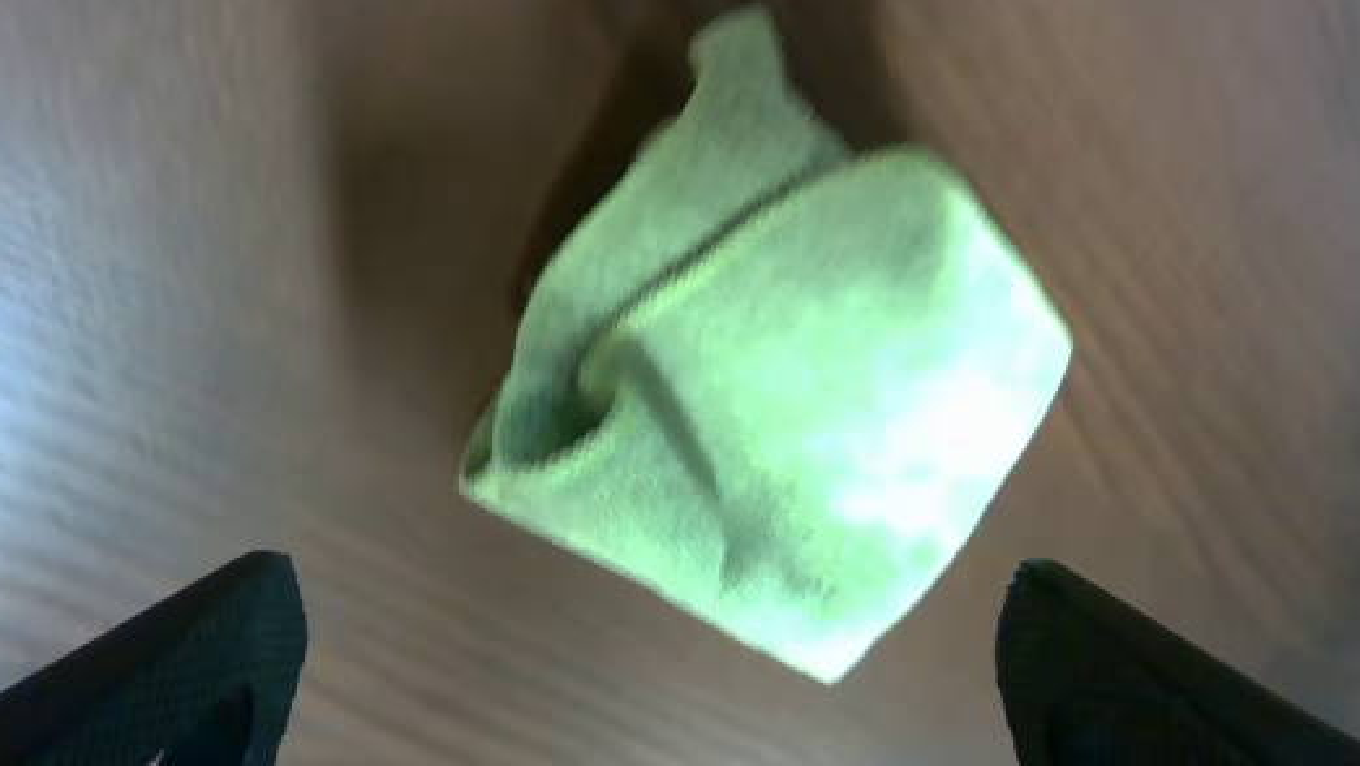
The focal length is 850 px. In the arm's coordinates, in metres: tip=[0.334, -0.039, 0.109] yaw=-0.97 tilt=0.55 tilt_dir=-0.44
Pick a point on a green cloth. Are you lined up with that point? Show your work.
Green cloth: pixel (759, 423)
Where the gripper would land: (397, 354)
Offset right in the image ≈ 0.080 m
Offset up in the image ≈ -0.019 m
Image right, in the arm's axes = (cos(yaw), sin(yaw)) = (cos(-0.97), sin(-0.97)) = (0.565, -0.825)
Image up, in the arm's axes = (-sin(yaw), cos(yaw)) = (0.825, 0.565)
Move = offset right × image right + offset up × image up = 0.080 × (0.565, -0.825) + (-0.019) × (0.825, 0.565) = (0.030, -0.077) m
Target = tip + move = (0.334, -0.039) + (0.030, -0.077) = (0.364, -0.116) m
Distance to move = √(0.030² + (-0.077)²) = 0.083 m
Lined up (within 0.02 m)? 0.083 ≥ 0.02, so no
